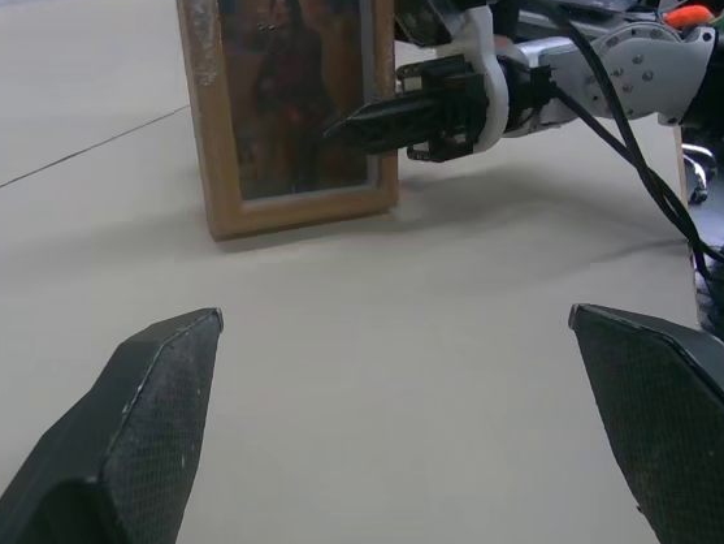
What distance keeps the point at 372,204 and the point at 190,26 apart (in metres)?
0.148

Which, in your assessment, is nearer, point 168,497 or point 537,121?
point 168,497

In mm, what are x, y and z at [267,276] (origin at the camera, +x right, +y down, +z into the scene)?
(-54, 3, 288)

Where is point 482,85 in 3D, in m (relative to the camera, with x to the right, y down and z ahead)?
(0.071, -0.109, 0.305)

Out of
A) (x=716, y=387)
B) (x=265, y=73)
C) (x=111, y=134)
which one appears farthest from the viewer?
(x=111, y=134)

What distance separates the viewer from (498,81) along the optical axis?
0.996ft

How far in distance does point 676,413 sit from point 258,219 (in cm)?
26.8

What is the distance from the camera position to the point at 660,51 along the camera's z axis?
0.316m

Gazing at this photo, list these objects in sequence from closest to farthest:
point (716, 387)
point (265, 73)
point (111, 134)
1. point (716, 387)
2. point (265, 73)
3. point (111, 134)

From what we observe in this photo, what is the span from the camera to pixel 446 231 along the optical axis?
344mm

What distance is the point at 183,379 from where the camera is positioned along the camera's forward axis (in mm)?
79

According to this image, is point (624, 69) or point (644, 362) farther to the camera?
point (624, 69)

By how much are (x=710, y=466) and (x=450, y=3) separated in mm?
291

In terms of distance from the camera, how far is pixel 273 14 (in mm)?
277

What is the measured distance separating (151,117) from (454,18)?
276mm

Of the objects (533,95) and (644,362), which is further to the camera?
(533,95)

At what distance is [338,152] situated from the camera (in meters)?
0.321

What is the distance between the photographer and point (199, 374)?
0.088 m

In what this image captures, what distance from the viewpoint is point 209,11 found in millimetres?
264

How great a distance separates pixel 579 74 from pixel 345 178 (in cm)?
15.9

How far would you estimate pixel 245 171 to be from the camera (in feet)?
0.990

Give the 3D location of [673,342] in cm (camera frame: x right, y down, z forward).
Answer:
(4.5, 1.0, 7.5)
